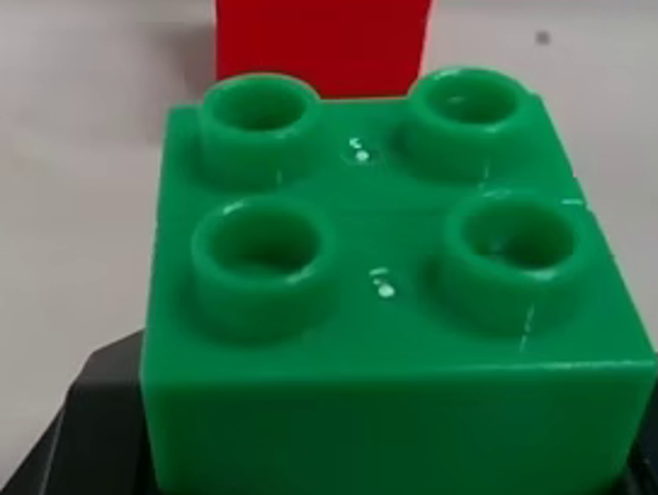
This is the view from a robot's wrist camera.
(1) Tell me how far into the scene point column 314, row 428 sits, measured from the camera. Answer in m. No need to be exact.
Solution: Approximately 0.06 m
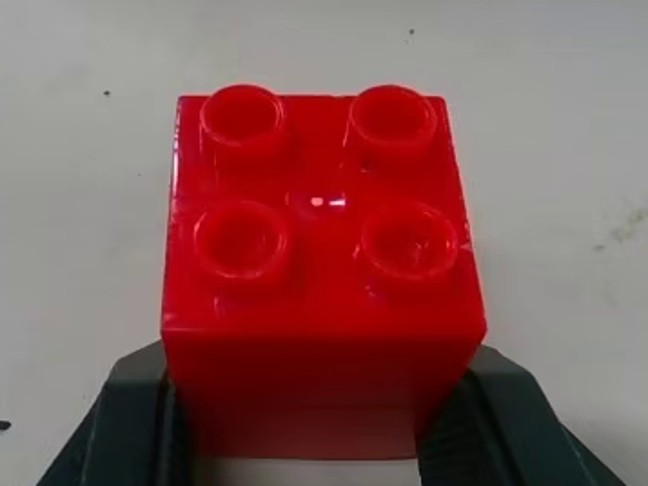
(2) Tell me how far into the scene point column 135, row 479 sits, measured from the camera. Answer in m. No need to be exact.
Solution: Approximately 0.06 m
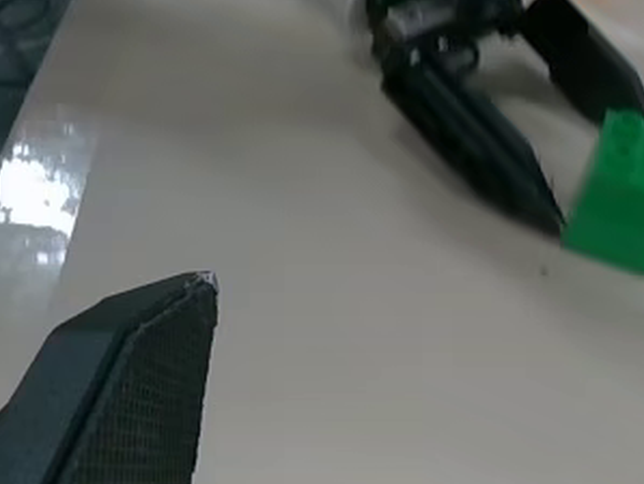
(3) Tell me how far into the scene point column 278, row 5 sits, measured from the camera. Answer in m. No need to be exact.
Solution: Approximately 0.34 m
